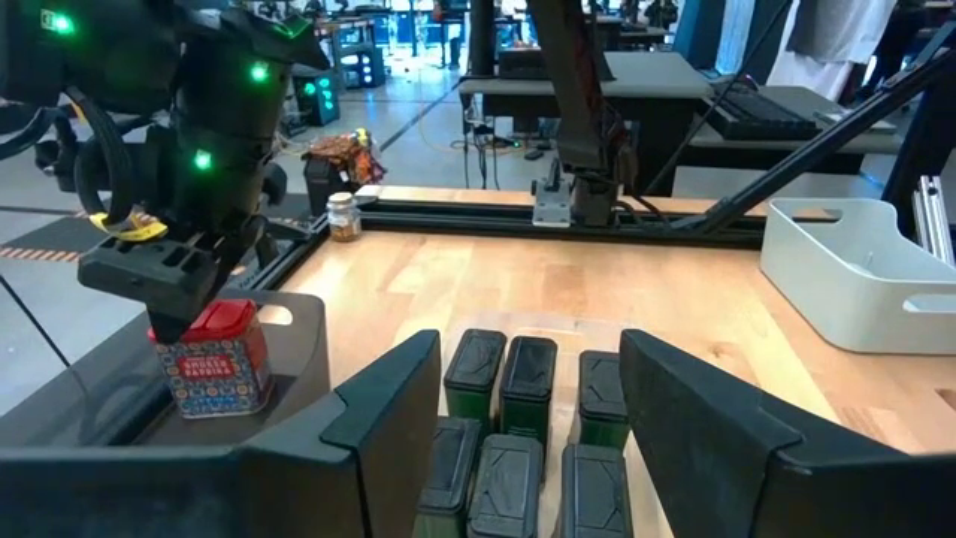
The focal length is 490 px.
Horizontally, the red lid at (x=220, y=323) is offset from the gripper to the left.
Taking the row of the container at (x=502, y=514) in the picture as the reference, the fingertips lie above it.
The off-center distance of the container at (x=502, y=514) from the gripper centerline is 1 mm to the left.
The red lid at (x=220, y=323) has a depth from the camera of 354 mm.
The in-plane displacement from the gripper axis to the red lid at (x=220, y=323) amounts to 203 mm to the left and 100 mm down.
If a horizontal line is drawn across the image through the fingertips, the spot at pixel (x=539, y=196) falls above it.
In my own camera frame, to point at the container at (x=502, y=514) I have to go down.
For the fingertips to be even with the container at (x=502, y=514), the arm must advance 69 mm.
